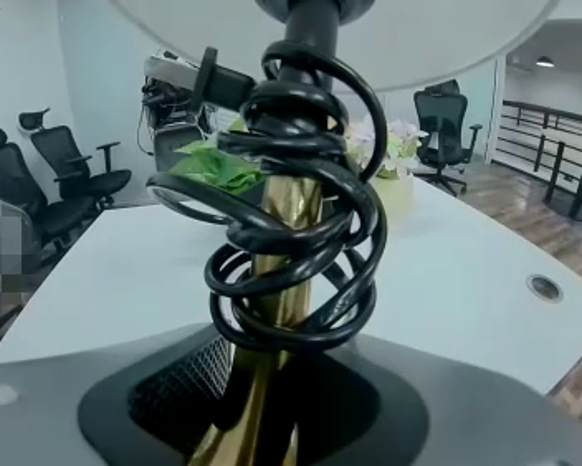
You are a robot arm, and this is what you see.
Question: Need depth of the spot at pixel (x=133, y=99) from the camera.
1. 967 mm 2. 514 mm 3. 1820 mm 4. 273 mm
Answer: 3

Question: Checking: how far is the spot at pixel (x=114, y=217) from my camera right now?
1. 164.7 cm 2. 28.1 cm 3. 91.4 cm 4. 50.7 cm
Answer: 4

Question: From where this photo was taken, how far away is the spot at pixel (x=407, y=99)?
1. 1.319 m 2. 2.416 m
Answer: 2

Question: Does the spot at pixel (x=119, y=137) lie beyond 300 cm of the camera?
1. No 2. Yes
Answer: 1

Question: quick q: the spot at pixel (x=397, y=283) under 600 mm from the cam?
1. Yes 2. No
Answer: 1

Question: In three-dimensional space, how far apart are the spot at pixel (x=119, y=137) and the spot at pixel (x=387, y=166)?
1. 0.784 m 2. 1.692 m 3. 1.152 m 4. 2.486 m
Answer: 4

